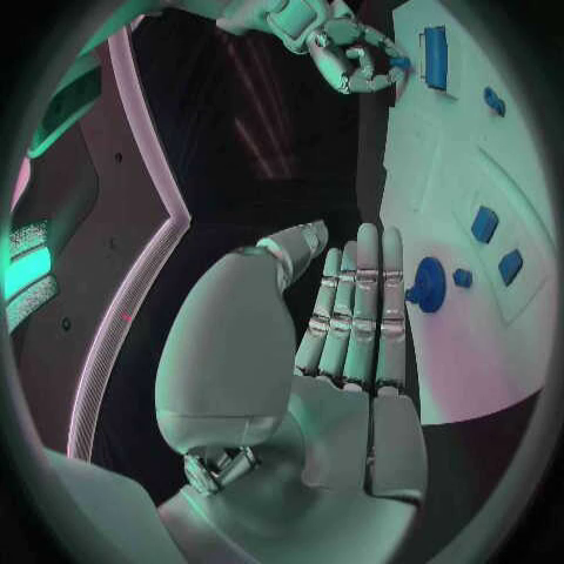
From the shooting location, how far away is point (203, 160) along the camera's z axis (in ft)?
3.775

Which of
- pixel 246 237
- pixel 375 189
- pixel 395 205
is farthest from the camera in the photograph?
pixel 246 237

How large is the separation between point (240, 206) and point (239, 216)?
0.411ft

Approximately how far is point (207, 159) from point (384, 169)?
141.4 centimetres

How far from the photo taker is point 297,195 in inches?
46.31

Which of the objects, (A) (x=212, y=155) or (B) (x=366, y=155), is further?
(A) (x=212, y=155)

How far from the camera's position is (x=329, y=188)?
113.4 centimetres

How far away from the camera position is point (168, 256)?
4.185ft

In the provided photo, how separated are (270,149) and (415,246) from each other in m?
1.127

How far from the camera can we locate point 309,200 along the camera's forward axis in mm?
1119

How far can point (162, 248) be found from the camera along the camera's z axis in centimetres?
120.3

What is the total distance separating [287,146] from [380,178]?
0.920 meters

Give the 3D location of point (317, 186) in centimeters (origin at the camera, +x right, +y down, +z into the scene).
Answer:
(26.1, -59.8, 114.4)

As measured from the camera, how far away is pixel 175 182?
1.244m

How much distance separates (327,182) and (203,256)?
1.059 metres

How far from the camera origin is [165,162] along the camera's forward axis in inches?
43.20

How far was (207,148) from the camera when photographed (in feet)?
3.562

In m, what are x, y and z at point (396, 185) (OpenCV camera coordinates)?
(0.215, -0.149, 0.239)

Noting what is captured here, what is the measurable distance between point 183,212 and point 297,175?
1.155 m

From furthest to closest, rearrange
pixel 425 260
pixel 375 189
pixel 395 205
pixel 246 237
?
pixel 246 237 → pixel 375 189 → pixel 395 205 → pixel 425 260

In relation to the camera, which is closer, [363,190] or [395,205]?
[395,205]

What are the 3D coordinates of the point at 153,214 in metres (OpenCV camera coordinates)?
(-1.173, -0.481, 1.088)

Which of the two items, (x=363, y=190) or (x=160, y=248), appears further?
(x=160, y=248)
